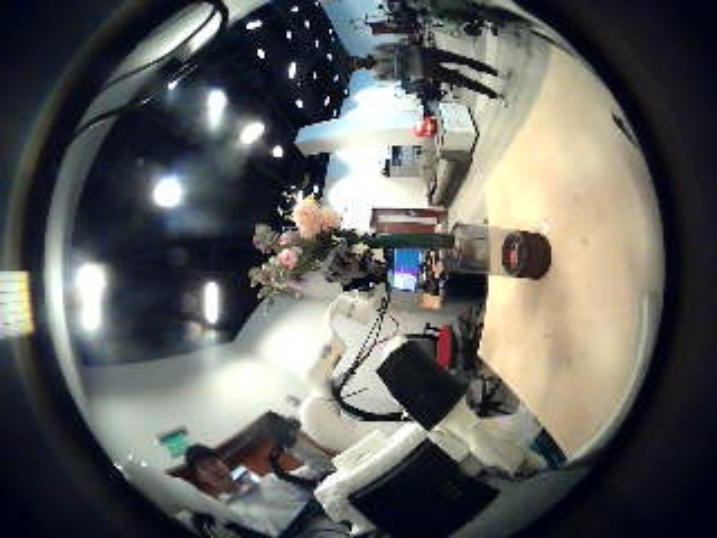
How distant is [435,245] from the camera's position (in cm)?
36.9

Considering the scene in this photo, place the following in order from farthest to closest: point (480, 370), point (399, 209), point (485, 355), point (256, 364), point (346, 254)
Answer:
point (399, 209) → point (256, 364) → point (480, 370) → point (485, 355) → point (346, 254)

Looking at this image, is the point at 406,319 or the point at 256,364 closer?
the point at 256,364

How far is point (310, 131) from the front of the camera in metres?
3.823

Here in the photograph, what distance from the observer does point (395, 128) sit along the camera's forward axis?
3006 mm

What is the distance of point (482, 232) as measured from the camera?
317 mm

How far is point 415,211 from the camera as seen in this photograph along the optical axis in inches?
160.89

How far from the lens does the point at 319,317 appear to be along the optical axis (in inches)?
107.10

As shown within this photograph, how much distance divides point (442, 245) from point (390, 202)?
4390mm

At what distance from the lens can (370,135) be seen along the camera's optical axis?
3337mm

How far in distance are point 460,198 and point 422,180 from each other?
1.768 metres

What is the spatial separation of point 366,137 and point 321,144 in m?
1.235

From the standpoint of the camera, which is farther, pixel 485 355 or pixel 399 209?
pixel 399 209

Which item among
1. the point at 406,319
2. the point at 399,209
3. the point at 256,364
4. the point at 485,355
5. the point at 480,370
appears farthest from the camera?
the point at 399,209

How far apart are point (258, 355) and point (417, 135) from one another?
4529 millimetres

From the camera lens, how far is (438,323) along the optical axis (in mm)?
2424

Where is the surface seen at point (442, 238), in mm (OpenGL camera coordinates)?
(206, 60, -360)

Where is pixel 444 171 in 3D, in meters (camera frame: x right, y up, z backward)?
(1.681, 1.713, -2.618)

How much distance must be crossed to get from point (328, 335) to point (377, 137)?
170.45 inches

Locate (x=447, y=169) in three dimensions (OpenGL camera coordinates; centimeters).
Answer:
(168.7, 171.8, -253.9)

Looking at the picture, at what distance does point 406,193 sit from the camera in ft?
14.006

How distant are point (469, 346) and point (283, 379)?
7.850ft

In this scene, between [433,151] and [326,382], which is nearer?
[326,382]
